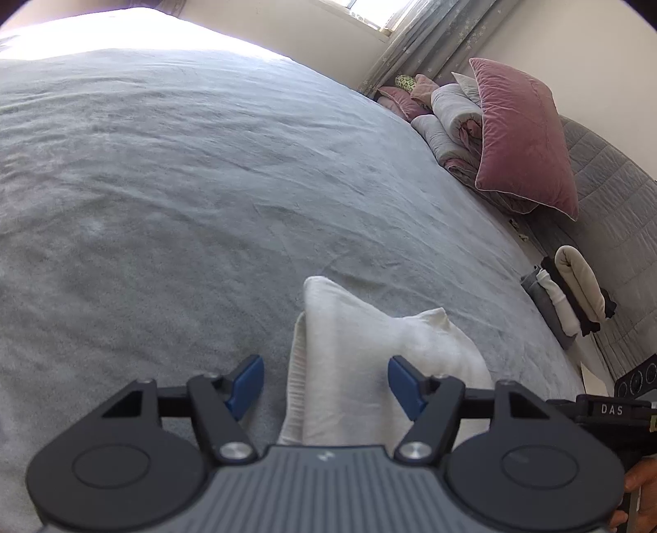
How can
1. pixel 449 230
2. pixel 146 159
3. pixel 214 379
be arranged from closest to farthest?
pixel 214 379, pixel 146 159, pixel 449 230

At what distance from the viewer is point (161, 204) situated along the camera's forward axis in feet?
0.62

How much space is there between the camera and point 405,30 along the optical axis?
160.6cm

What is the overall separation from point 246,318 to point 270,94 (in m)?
0.53

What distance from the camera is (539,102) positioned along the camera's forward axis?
0.76 metres

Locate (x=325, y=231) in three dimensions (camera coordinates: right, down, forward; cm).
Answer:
(-0.1, -5.2, 27.5)

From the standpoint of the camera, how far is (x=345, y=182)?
381mm

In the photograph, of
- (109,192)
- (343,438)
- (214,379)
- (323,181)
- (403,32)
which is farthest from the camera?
(403,32)

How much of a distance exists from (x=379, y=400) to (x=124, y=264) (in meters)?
0.16

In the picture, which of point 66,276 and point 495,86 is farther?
point 495,86

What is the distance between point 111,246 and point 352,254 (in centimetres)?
19.7

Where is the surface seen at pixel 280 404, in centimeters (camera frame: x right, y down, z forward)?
(-2.3, 5.8, 14.5)

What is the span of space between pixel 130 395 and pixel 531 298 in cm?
70.8

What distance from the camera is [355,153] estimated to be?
0.50 m

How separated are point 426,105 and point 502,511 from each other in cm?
190.7

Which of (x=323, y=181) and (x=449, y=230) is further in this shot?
(x=449, y=230)

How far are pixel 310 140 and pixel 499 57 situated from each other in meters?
2.35

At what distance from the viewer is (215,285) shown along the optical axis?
174mm

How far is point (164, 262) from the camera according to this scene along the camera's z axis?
0.534ft

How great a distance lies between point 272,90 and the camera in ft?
1.80

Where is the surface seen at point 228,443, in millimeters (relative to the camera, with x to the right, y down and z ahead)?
(-22, 35, 61)

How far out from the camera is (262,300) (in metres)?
0.19

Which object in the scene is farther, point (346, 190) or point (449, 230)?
point (449, 230)
